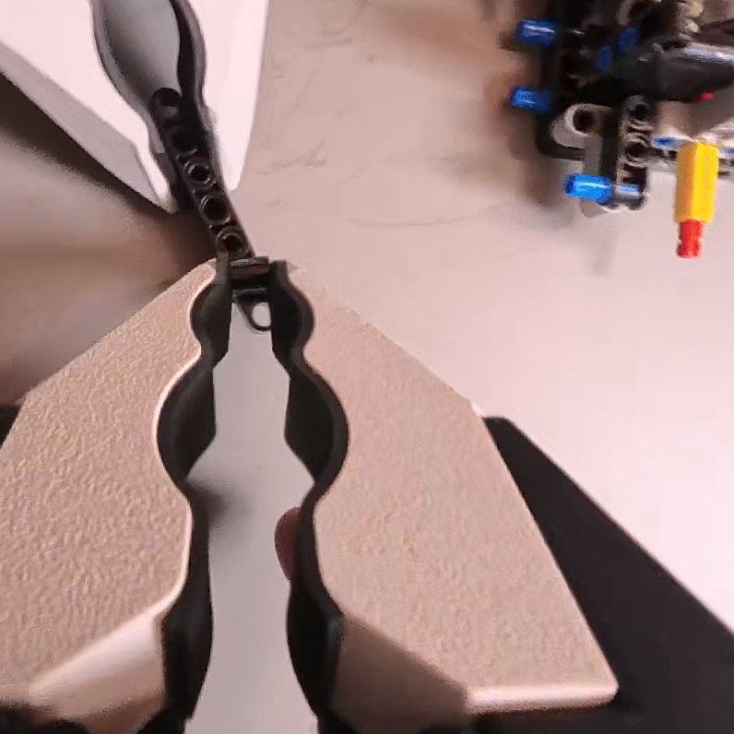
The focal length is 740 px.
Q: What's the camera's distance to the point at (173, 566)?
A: 2.9 inches
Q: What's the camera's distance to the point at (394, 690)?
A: 2.8 inches
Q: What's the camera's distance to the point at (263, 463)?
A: 6.6 inches
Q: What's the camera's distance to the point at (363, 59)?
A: 6.9 inches
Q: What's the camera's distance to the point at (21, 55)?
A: 4.7 inches
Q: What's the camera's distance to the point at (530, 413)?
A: 7.2 inches
